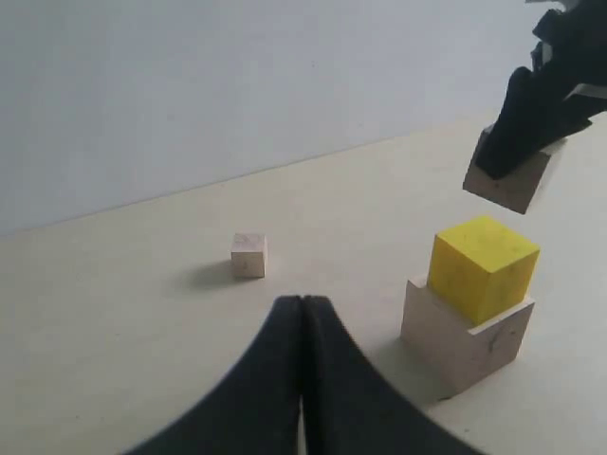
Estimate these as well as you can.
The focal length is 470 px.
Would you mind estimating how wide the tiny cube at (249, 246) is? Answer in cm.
About 4.2 cm.
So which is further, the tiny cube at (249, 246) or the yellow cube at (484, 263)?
The tiny cube lies farther out.
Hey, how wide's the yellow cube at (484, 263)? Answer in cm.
It measures about 8.7 cm.
